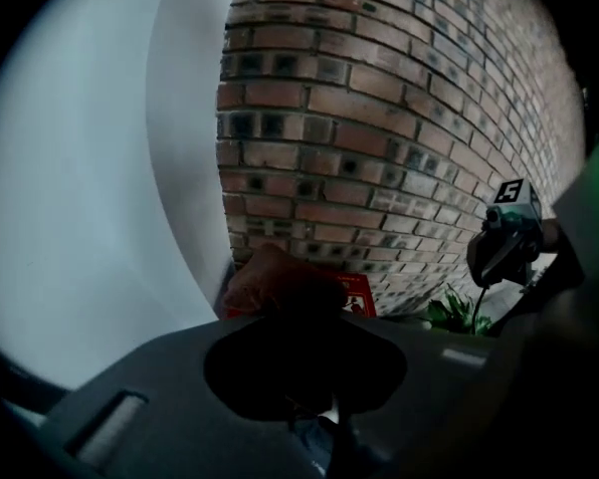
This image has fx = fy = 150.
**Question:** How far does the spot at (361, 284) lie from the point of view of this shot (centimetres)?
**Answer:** 41.8 cm.

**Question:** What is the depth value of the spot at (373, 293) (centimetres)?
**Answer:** 61.4 cm.

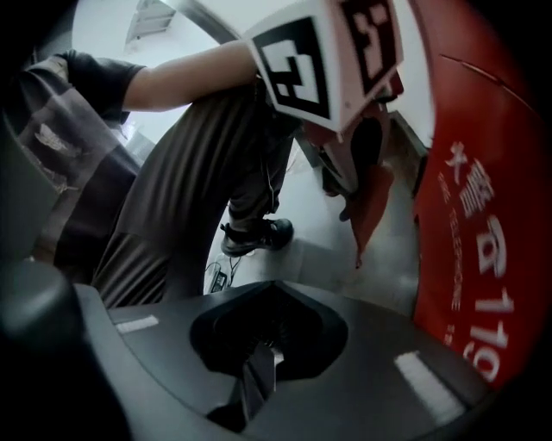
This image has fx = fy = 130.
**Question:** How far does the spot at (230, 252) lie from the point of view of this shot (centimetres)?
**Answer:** 36.1 cm.

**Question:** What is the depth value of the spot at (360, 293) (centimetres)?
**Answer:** 25.3 cm.

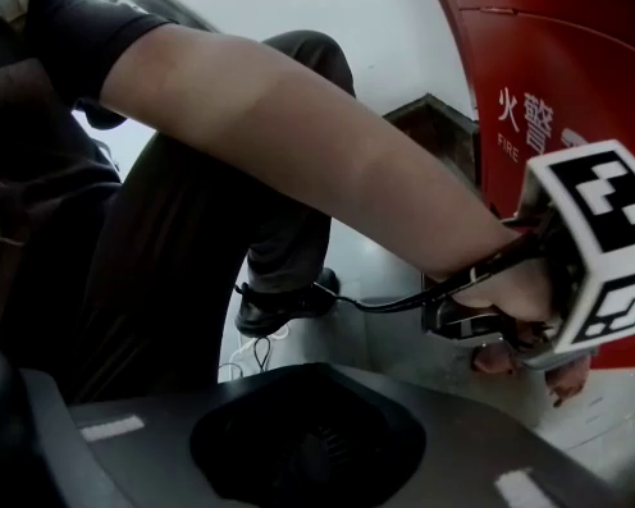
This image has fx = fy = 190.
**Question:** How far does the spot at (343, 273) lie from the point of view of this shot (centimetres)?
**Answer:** 46.4 cm.

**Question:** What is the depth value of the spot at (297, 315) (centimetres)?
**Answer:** 40.3 cm.

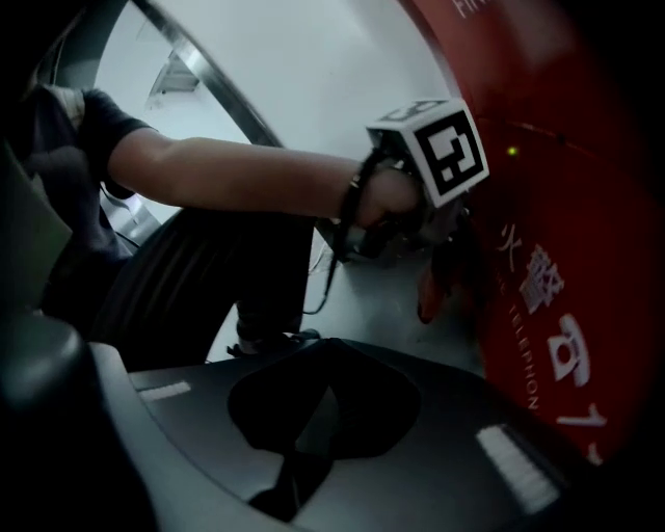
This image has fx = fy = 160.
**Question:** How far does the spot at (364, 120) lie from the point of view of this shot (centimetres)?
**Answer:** 27.1 cm.

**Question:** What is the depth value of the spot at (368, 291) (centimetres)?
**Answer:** 44.8 cm.

